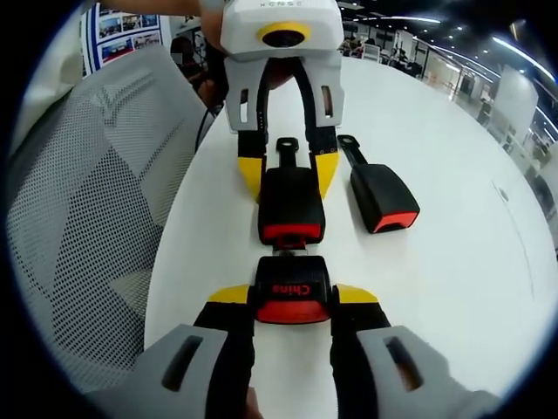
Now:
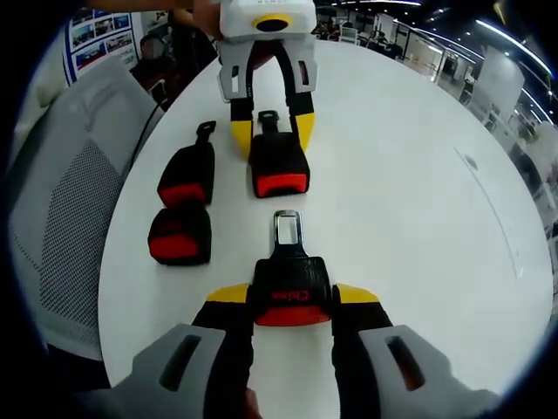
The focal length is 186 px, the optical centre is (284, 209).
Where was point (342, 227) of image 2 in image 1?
[429, 264]
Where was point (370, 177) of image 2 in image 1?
[440, 216]
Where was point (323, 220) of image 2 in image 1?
[416, 258]
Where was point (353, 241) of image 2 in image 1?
[436, 276]
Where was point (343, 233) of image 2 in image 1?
[430, 269]
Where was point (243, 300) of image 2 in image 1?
on the gripper
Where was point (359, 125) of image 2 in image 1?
[423, 161]
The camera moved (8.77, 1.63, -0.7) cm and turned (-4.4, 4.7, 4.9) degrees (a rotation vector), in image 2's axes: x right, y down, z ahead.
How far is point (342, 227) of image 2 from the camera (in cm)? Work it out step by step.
Same point in image 1: (429, 264)
Lens distortion: too large to triangulate
Depth ≈ 16.4 cm
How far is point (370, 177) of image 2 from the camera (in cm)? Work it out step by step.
Same point in image 1: (440, 216)
Lens distortion: too large to triangulate
Depth ≈ 20.1 cm
